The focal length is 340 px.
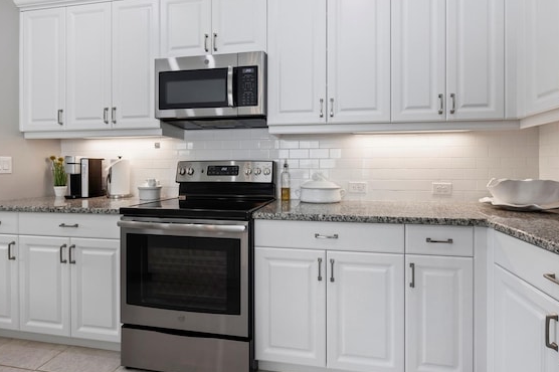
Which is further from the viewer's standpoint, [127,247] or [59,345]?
[59,345]

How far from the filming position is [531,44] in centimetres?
170

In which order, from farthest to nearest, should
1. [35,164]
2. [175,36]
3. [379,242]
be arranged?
[35,164]
[175,36]
[379,242]

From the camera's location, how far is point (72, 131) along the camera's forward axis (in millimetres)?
2579

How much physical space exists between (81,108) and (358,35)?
6.53 feet

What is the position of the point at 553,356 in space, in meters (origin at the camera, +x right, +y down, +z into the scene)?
(0.89, 0.55, 1.10)

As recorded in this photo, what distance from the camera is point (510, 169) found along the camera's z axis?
7.09 feet

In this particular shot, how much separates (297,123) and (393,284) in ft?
3.59

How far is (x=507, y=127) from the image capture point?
1920 millimetres

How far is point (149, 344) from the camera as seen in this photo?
1.96 meters

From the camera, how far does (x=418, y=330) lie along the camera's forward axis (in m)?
1.70

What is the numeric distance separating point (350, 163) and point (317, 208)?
1.87ft

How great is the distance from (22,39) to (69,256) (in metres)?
1.70

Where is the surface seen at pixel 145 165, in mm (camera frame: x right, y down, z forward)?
(-1062, -165, 2773)

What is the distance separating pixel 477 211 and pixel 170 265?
5.54 ft

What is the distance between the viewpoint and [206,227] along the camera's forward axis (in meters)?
1.83

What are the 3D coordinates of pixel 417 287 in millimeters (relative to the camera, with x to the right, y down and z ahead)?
(683, 498, 1684)

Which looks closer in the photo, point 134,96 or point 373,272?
point 373,272

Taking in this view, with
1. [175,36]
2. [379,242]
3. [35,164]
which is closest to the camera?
[379,242]

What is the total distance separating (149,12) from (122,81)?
1.67 feet

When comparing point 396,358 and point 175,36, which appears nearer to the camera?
point 396,358

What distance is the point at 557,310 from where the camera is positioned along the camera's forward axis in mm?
1070

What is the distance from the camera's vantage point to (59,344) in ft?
7.63
